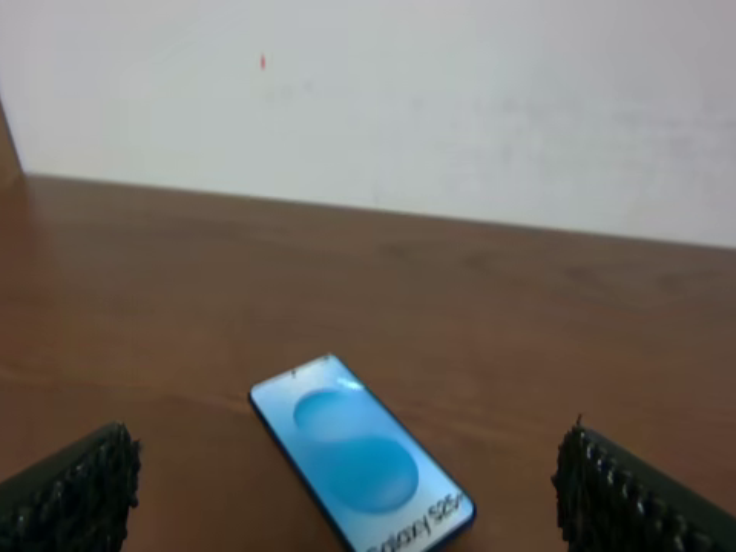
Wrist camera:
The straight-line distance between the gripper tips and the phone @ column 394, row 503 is 21.3 cm.
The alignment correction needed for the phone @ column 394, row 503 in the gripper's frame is 2.5 cm to the right and 16.9 cm down.
